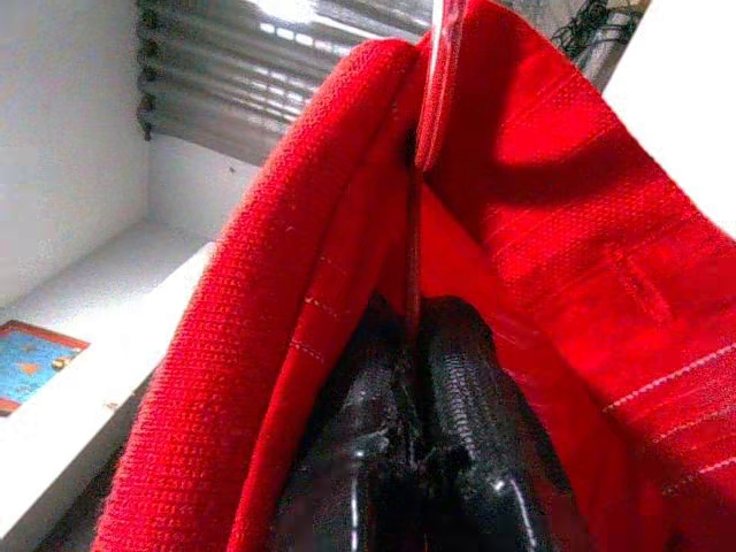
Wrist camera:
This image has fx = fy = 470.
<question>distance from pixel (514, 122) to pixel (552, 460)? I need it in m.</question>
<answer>0.081m</answer>
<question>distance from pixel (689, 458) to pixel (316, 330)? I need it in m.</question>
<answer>0.100m</answer>
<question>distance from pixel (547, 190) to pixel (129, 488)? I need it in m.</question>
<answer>0.104m</answer>
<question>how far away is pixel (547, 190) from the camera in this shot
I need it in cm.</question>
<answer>11.3cm</answer>
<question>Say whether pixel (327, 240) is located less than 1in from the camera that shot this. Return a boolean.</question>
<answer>false</answer>
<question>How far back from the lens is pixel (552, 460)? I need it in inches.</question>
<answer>2.3in</answer>
